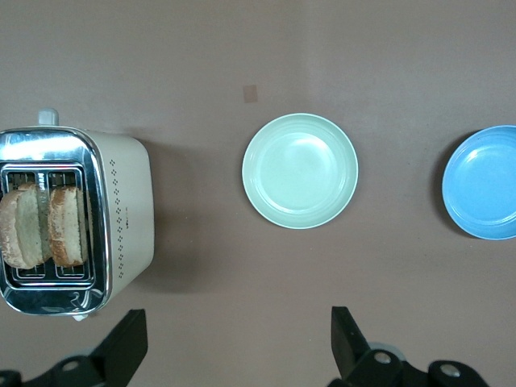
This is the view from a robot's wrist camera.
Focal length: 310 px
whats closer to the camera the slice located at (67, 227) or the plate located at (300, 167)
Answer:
slice
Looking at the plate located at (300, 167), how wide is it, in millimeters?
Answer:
199
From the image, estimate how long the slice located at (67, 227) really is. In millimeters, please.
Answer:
96
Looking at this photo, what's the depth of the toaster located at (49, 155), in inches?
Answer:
15.2
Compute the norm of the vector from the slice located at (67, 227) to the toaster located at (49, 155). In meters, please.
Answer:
0.097
